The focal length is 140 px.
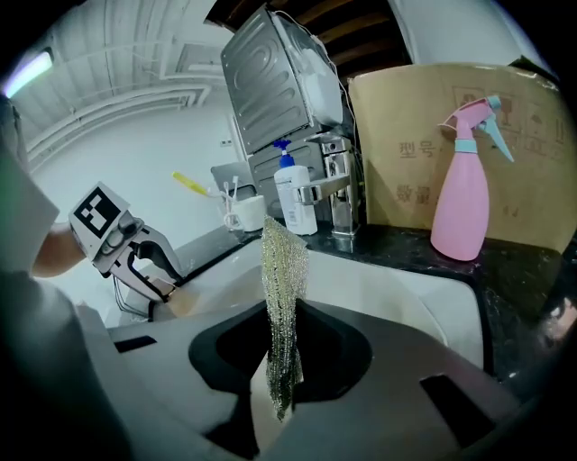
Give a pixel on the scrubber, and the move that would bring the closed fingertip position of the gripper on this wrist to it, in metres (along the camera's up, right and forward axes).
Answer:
(283,262), offset (0.031, 0.005, -0.017)

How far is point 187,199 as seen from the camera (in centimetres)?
164.3

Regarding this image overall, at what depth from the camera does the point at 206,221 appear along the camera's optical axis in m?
1.867

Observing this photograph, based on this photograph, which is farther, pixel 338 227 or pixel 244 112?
pixel 244 112

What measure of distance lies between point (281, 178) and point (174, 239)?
2.025 meters

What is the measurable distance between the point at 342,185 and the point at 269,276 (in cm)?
16.6

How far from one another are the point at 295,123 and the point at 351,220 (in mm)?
524

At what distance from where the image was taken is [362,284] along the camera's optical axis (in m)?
0.166

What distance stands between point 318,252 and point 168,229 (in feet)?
6.810

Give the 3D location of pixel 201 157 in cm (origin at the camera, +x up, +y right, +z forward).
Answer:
(108.3, -125.7, 169.6)

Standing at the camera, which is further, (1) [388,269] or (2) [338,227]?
(2) [338,227]

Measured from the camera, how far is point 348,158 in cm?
19.8

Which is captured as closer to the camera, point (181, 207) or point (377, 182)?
point (377, 182)

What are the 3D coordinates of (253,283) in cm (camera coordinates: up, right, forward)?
(-9.0, -5.5, 22.0)

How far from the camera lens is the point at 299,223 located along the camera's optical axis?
28.8cm

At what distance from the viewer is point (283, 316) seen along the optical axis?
7.9cm

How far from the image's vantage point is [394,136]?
0.157 metres

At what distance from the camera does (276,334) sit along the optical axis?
0.078 m
